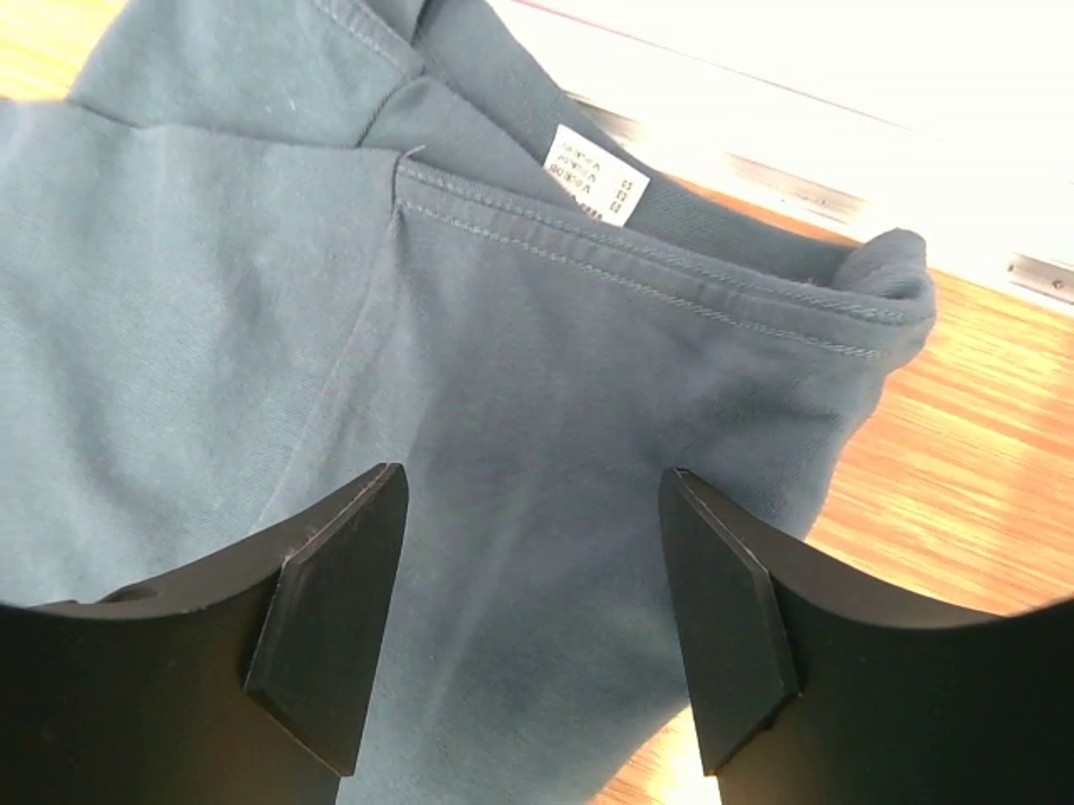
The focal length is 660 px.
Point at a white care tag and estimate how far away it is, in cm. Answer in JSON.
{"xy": [598, 180], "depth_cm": 16.2}
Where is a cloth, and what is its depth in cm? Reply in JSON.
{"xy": [296, 260], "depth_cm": 17.3}
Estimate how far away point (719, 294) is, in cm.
14.2
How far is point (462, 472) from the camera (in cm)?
16.3
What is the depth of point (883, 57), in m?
0.156
